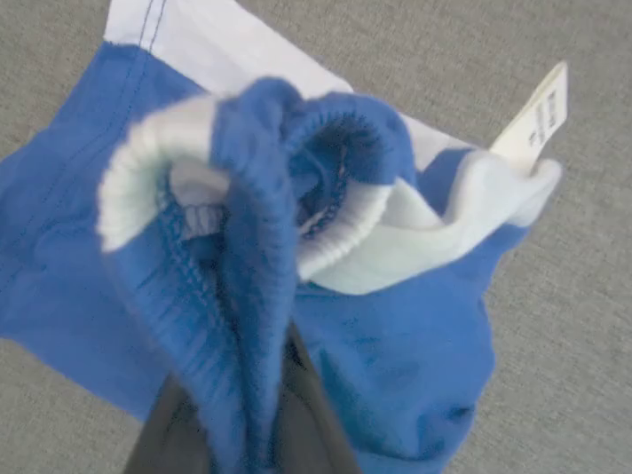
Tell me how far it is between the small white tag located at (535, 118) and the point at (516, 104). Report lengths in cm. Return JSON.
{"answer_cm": 0.9}
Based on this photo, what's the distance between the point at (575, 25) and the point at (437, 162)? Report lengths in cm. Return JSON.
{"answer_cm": 8.5}
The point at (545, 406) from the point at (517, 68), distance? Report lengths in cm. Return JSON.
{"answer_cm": 13.2}
